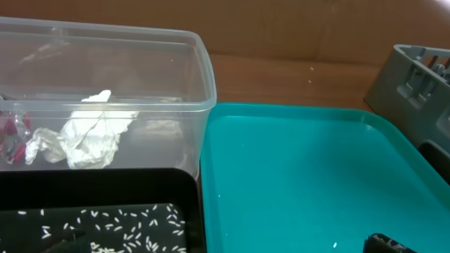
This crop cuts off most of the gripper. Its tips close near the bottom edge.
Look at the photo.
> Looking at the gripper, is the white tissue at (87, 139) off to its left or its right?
Left, judging by the image.
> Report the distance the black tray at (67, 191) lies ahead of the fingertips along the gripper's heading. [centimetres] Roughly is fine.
14 centimetres or so.
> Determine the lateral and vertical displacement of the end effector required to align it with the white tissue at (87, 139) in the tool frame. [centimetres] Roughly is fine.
Move 12 centimetres left and 4 centimetres down.
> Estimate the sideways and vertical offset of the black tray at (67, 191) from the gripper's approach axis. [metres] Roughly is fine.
Shift 0.14 metres left and 0.08 metres down.
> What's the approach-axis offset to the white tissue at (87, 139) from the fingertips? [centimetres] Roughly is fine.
Approx. 16 centimetres.
